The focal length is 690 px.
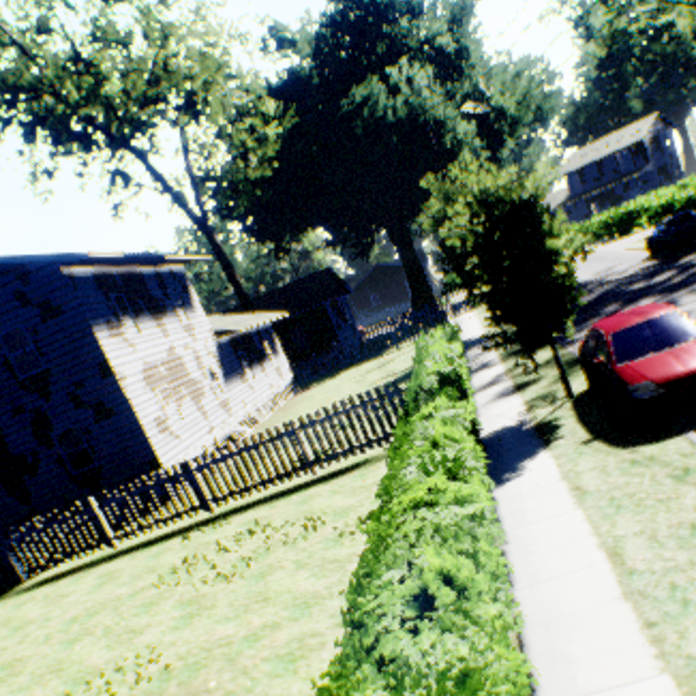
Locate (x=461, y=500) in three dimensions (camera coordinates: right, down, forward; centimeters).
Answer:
(106, 144, 618)

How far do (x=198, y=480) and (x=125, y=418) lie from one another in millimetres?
5637

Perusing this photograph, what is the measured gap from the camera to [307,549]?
12.5 meters

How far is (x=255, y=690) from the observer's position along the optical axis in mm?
7924

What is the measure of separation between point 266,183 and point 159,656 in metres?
46.9

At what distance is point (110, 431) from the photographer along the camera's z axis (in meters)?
23.3

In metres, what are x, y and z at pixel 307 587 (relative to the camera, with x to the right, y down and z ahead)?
(-0.65, 3.88, 10.56)

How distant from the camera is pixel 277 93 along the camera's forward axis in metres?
61.0

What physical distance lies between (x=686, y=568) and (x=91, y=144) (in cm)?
4458

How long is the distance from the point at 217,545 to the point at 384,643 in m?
11.7

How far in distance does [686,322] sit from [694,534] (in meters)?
5.91

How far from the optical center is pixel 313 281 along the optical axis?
52394 mm

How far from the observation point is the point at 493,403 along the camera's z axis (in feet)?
57.8

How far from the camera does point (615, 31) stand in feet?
148

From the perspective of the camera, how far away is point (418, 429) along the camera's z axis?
9.89 m

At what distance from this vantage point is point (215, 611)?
11.2 m

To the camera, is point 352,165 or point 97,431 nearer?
point 97,431

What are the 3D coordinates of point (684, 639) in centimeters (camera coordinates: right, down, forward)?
(296, 256, 547)

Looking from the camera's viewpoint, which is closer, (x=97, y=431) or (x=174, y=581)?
(x=174, y=581)

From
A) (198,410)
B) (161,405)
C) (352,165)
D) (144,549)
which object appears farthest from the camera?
(352,165)

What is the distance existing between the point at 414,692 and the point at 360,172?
177ft

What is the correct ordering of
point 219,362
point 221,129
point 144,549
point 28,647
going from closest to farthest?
1. point 28,647
2. point 144,549
3. point 219,362
4. point 221,129
